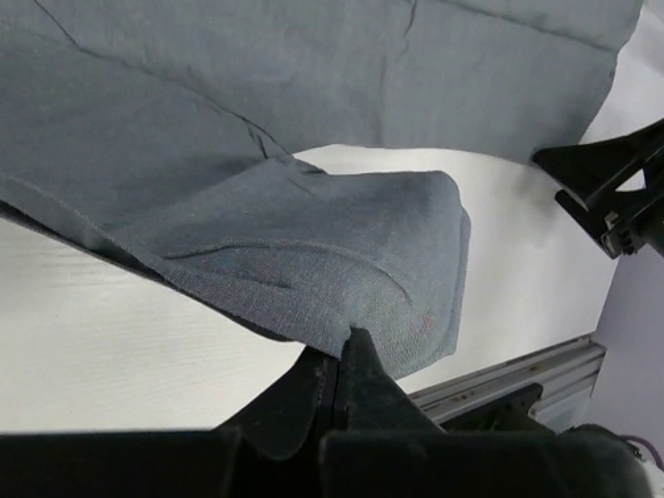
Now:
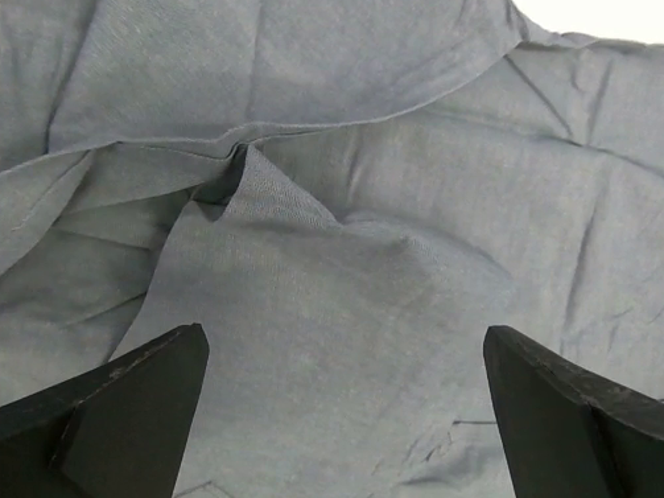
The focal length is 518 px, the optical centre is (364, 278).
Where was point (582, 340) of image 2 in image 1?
out of view
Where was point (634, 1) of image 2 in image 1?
out of view
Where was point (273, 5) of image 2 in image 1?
out of view
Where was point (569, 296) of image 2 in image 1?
out of view
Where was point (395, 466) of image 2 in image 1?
out of view
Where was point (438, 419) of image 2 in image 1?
out of view
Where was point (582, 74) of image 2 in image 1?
out of view
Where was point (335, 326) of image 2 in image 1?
out of view
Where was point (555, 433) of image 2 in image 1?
on the gripper
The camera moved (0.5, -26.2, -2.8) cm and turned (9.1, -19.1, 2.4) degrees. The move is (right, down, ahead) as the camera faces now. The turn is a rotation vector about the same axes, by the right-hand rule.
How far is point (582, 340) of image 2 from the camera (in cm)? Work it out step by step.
In image 1: out of view, so can't triangulate
Depth ≈ 32.4 cm
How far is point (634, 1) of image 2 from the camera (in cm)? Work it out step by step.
In image 1: out of view, so can't triangulate
Depth ≈ 29.2 cm
